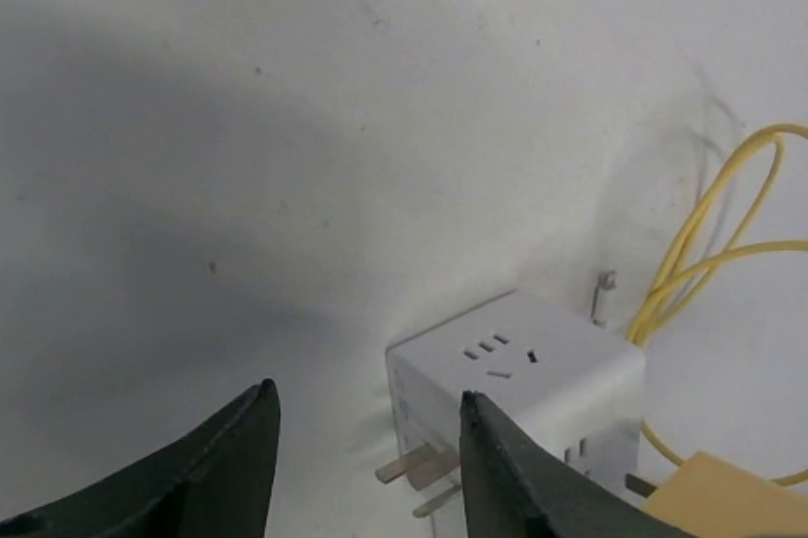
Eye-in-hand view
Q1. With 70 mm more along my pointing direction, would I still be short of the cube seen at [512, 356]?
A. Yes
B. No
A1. B

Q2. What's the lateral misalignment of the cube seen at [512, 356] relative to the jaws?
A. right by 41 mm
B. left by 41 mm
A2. A

